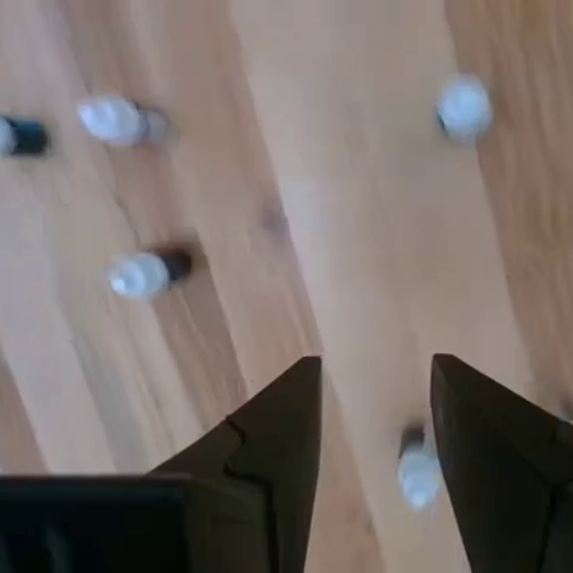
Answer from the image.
In an unaltered print of this photo, which half, left or right, should you tell a friend to check for the small white-capped bottle near (x=123, y=124)?
[A] right
[B] left
Answer: B
Would nudging the white cap near (x=465, y=109) rightward in the camera's view give it more room from the small white-capped bottle near (x=123, y=124)?
[A] yes
[B] no
Answer: A
Is it true that the white cap near (x=465, y=109) is anywhere but the right half of the image?
[A] yes
[B] no
Answer: B
